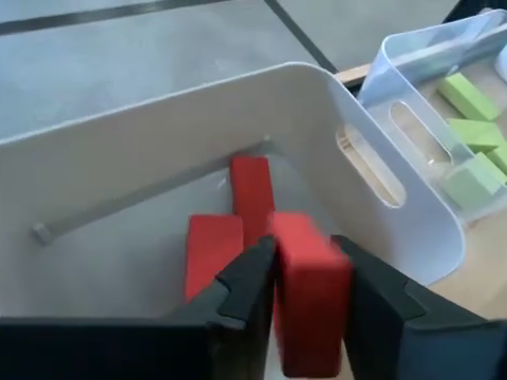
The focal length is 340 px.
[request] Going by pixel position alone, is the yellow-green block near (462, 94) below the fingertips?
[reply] no
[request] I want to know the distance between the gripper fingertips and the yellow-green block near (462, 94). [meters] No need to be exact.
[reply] 0.31 m
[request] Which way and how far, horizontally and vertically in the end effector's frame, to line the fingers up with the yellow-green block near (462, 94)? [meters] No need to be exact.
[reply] 0.17 m right / 0.03 m up
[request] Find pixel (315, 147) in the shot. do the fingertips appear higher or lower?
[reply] lower
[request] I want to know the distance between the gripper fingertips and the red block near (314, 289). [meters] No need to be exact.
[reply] 0.03 m
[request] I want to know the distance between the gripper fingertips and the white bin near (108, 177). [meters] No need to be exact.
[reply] 0.12 m
